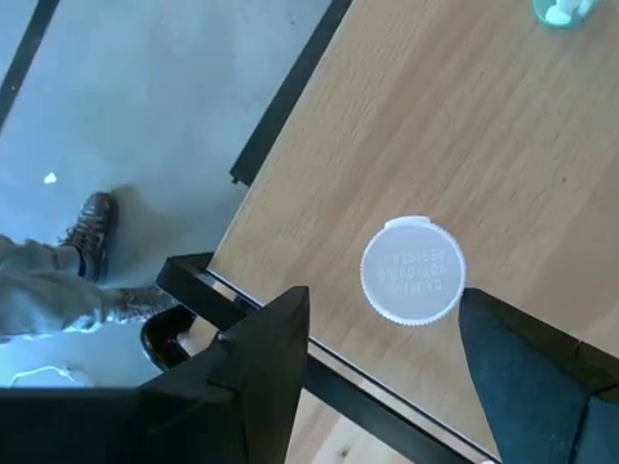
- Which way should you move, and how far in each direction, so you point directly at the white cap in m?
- Right: 0.004 meters / up: 0.014 meters
